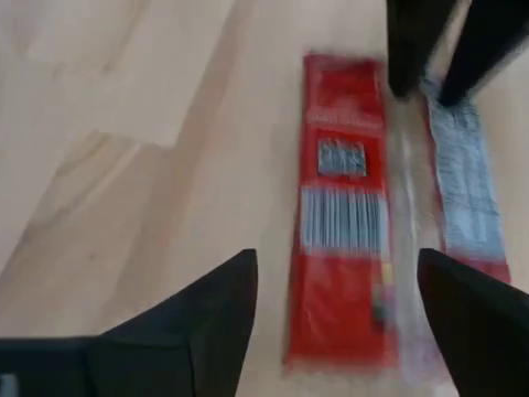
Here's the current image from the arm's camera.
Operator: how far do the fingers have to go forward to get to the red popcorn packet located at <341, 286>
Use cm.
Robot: About 3.2 cm.
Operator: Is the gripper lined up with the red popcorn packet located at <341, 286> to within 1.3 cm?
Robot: Nope.
